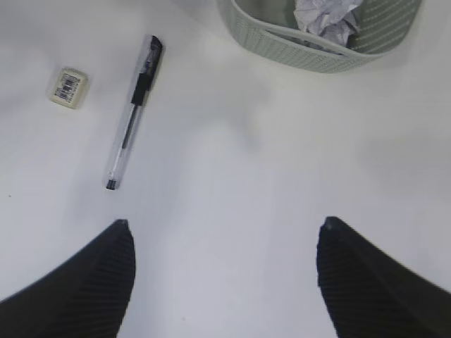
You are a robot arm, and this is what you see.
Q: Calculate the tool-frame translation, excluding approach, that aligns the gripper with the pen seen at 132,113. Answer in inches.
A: To line the gripper up with the pen seen at 132,113 in its own frame, it should move 3.2 inches to the left and 1.0 inches down.
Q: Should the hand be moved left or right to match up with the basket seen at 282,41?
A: right
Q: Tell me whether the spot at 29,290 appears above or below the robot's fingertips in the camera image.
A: In the camera image, the spot at 29,290 is below the robot's fingertips.
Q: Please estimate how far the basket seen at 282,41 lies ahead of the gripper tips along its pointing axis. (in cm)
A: Roughly 17.9 centimeters ahead of the tips.
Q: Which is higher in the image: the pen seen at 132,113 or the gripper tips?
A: The pen seen at 132,113 is higher in the image.
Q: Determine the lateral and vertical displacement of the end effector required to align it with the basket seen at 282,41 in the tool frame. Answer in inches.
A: It's 1.9 inches to the right and 1.7 inches up.
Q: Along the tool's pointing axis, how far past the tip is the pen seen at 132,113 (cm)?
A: 21.7 centimeters more.
